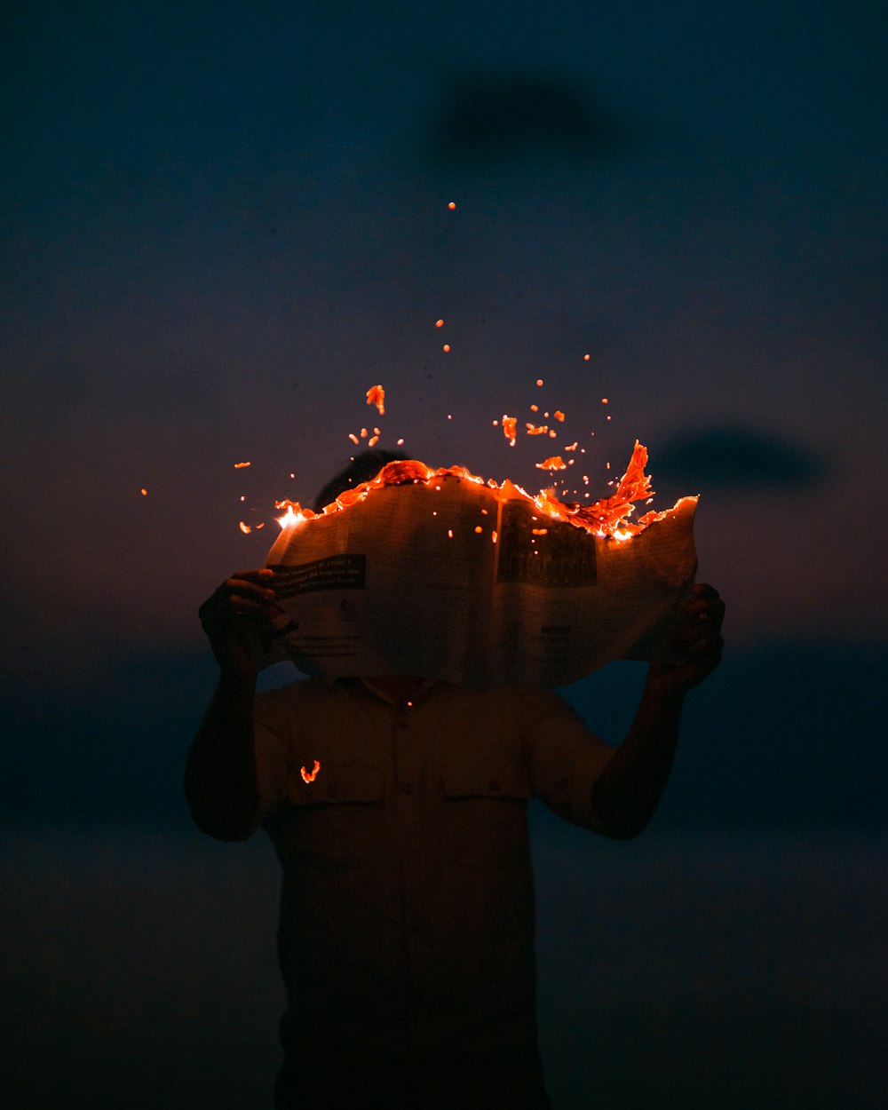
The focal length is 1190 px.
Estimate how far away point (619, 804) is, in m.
1.623
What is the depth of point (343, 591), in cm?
160.1
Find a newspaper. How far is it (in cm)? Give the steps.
Pixel: (473, 589)
Edge pixels: (276, 589), (689, 589)
Size in the image = 689 - 276 = 413 px
Real size ≈ 56.0 cm
Depth = focal length × real size / size in the image = 1190 × 56.0 / 413 = 161.4 cm
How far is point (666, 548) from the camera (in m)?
1.652
